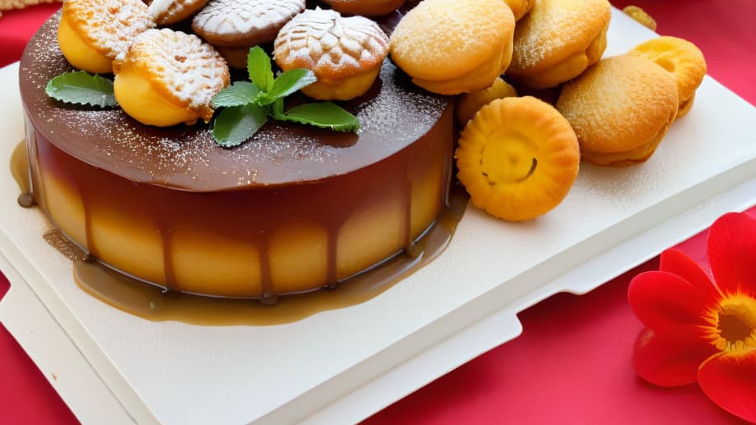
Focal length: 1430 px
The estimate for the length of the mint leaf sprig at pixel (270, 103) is 6 cm.
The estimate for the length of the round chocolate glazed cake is 17 cm.
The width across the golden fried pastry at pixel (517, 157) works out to 5 cm.
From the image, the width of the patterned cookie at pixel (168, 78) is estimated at 5 cm.
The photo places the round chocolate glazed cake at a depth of 56 cm.
